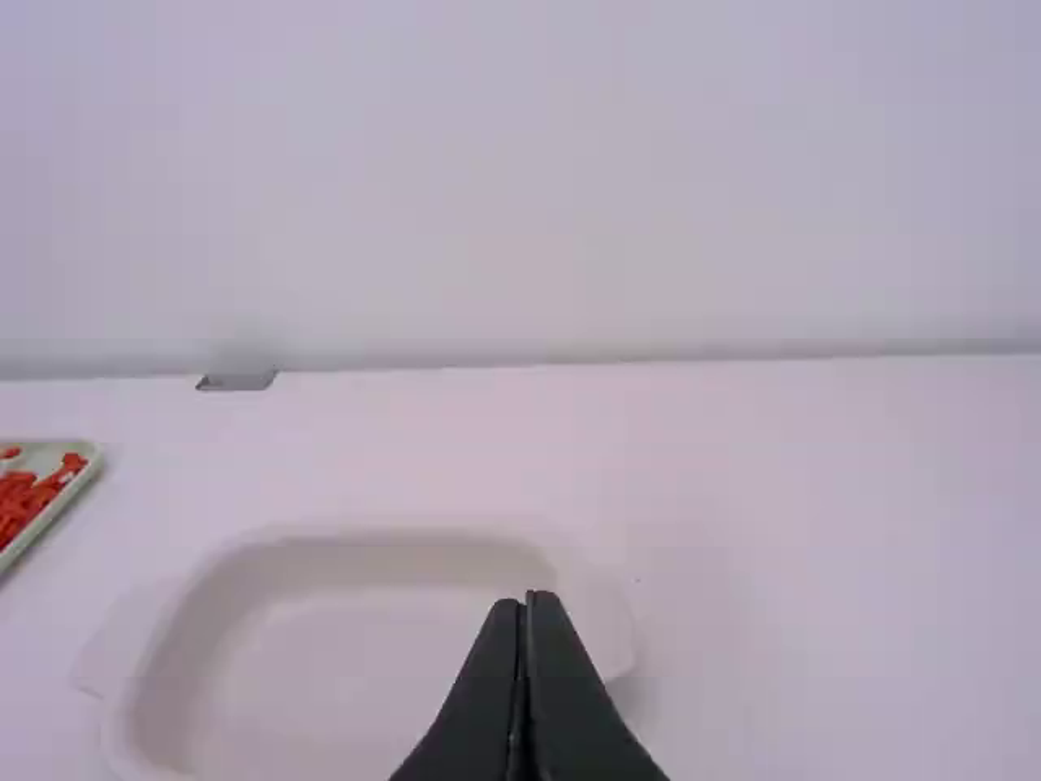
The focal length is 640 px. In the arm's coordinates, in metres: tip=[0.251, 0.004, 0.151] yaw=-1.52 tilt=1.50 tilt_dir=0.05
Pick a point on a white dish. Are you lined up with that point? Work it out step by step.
White dish: pixel (304, 658)
Spot straight below the gripper: below the picture
Gap right in the picture ≈ -0.111 m
Gap up in the picture ≈ 0.141 m
Picture right, in the arm's axes = (cos(yaw), sin(yaw)) = (cos(-1.52), sin(-1.52)) = (0.051, -0.999)
Picture up, in the arm's axes = (-sin(yaw), cos(yaw)) = (0.999, 0.051)
Move = gap right × picture right + gap up × picture up = -0.111 × (0.051, -0.999) + 0.141 × (0.999, 0.051) = (0.135, 0.118) m
New position = tip + move = (0.251, 0.004) + (0.135, 0.118) = (0.386, 0.122) m
Length of the move = √(0.135² + 0.118²) = 0.179 m
Lined up (within 0.02 m)? 0.179 ≥ 0.02, so no
